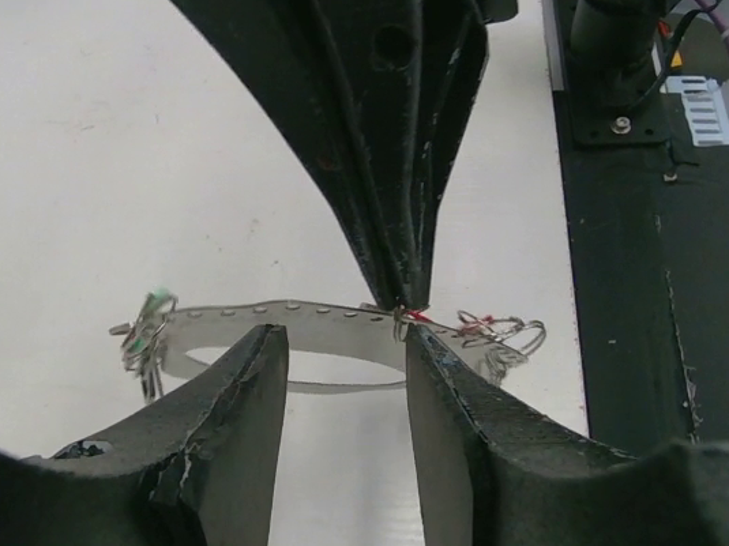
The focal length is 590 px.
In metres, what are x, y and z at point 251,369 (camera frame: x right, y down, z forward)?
(-0.021, 0.018, 0.109)

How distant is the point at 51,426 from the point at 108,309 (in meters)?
0.09

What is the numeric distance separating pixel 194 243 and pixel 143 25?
273 millimetres

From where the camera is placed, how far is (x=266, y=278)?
43.7 centimetres

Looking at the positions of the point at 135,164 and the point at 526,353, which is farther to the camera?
the point at 135,164

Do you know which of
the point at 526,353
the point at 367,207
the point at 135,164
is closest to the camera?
the point at 367,207

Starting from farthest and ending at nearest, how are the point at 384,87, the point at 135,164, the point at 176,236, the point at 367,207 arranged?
the point at 135,164 → the point at 176,236 → the point at 367,207 → the point at 384,87

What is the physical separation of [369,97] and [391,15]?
19 millimetres

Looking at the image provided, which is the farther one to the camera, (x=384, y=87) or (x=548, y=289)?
(x=548, y=289)

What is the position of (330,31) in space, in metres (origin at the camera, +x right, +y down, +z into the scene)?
(-0.006, -0.045, 0.110)

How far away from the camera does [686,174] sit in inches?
16.99

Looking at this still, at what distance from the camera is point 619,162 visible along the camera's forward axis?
44.4 centimetres

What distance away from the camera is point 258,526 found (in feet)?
0.35

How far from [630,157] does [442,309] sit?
0.614 ft

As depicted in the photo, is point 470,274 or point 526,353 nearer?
point 526,353

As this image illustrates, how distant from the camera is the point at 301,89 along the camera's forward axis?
0.401ft

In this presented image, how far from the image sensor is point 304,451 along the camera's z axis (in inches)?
14.88

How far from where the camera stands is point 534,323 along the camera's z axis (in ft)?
1.30

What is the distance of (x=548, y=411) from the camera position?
1.219 ft

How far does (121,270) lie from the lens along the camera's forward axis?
0.46m

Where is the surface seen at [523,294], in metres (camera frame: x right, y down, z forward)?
(0.108, 0.015, 0.407)

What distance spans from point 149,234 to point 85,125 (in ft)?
0.48

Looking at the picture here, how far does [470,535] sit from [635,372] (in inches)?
13.65
